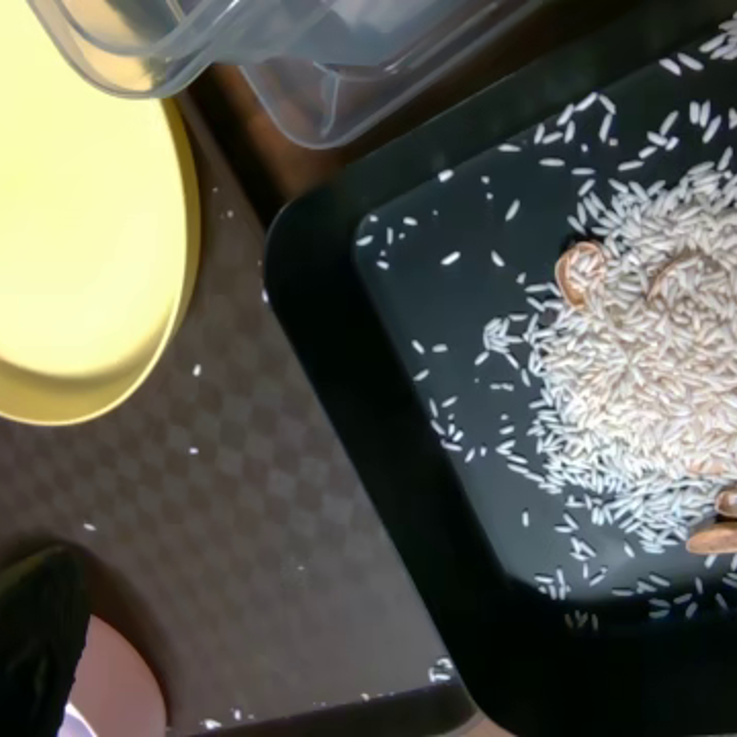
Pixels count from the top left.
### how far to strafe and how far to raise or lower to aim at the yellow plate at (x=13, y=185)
left 16.0 centimetres and up 2.7 centimetres

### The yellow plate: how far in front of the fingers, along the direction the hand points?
20.0 centimetres

